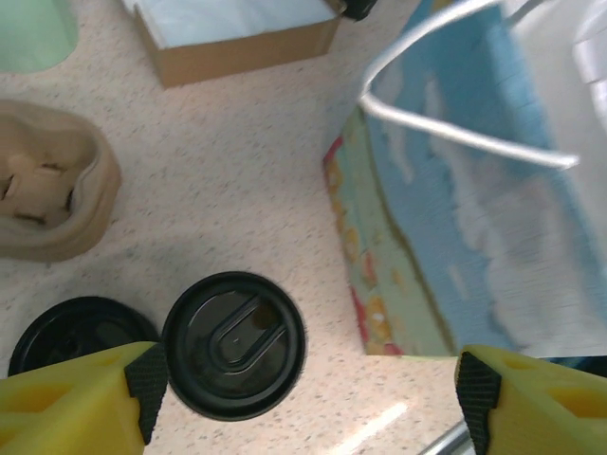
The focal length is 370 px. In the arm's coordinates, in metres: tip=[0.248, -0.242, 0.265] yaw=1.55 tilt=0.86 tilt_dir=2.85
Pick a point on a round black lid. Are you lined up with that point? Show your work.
Round black lid: at (234, 344)
Going straight down, the gripper lands at: (243, 361)
Error right in the picture ~ -0.006 m
Error up in the picture ~ 0.010 m
Picture right, in the arm's axes = (cos(yaw), sin(yaw)) = (cos(1.55), sin(1.55)) = (0.021, 1.000)
Picture up, in the arm's axes = (-sin(yaw), cos(yaw)) = (-1.000, 0.021)
Move = error right * picture right + error up * picture up = -0.006 * (0.021, 1.000) + 0.010 * (-1.000, 0.021) = (-0.010, -0.006) m
New position = tip + move = (0.248, -0.242) + (-0.010, -0.006) = (0.238, -0.248) m
Length of the move = sqrt((-0.010)**2 + (-0.006)**2) = 0.012 m
Lined up (within 0.02 m)? 0.012 < 0.02, so yes
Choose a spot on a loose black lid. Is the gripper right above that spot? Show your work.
Loose black lid: at (81, 337)
Going straight down, the gripper lands at: (243, 361)
Error right in the picture ~ -0.108 m
Error up in the picture ~ 0.016 m
Picture right, in the arm's axes = (cos(yaw), sin(yaw)) = (cos(1.55), sin(1.55)) = (0.021, 1.000)
Picture up, in the arm's axes = (-sin(yaw), cos(yaw)) = (-1.000, 0.021)
Move = error right * picture right + error up * picture up = -0.108 * (0.021, 1.000) + 0.016 * (-1.000, 0.021) = (-0.018, -0.108) m
New position = tip + move = (0.248, -0.242) + (-0.018, -0.108) = (0.230, -0.350) m
Length of the move = sqrt((-0.018)**2 + (-0.108)**2) = 0.109 m
Lined up (within 0.02 m)? 0.109 >= 0.02, so no
